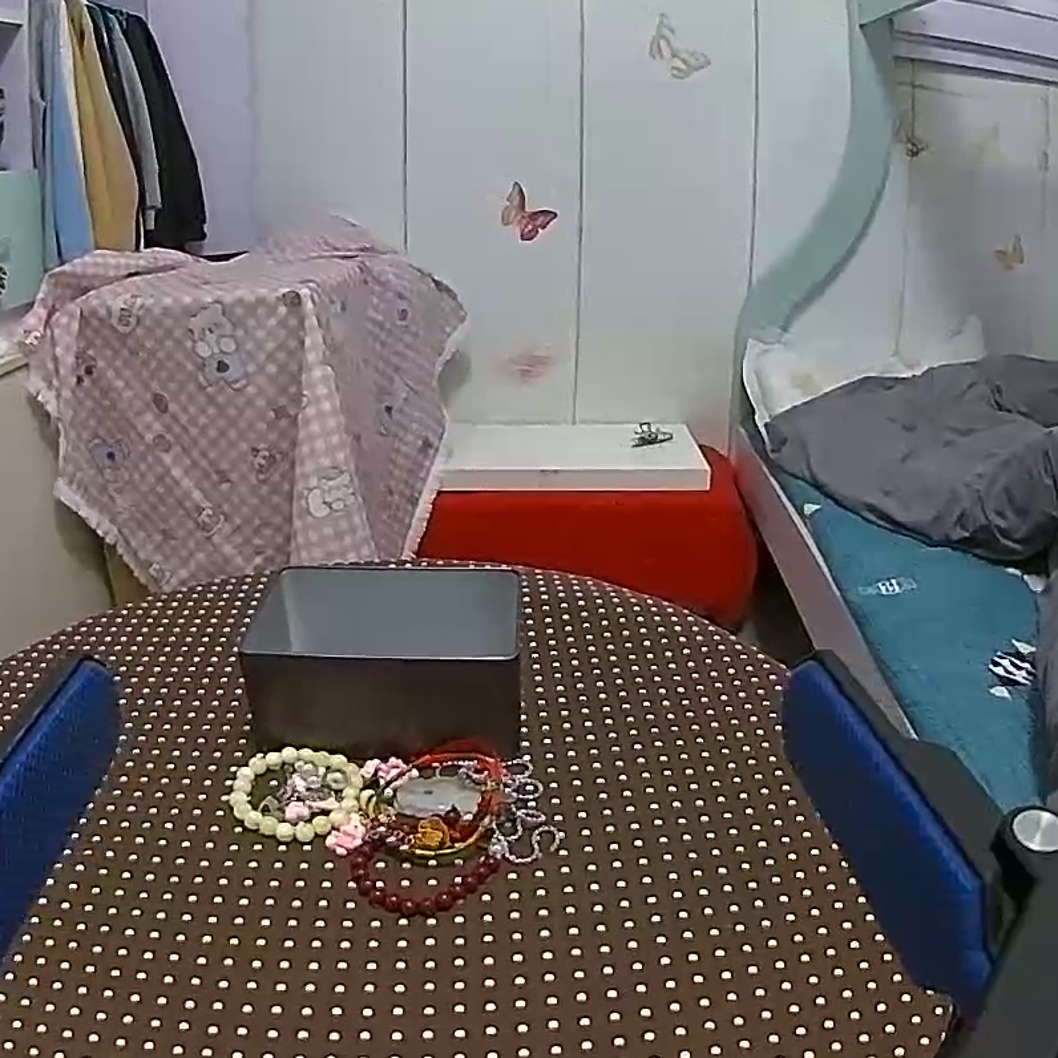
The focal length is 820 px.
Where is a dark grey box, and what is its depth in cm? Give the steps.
Pixel: (358, 657)
Opposite edges: (241, 661), (520, 661)
Apparent size = 520 − 241 = 279 px
Real size ≈ 14.0 cm
Depth = focal length × real size ÷ apparent size = 820 × 14.0 ÷ 279 = 41.1 cm
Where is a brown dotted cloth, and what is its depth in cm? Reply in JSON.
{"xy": [653, 1048], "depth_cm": 23.3}
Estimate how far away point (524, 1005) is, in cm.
26.0
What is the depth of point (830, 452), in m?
1.397
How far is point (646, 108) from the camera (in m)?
1.687
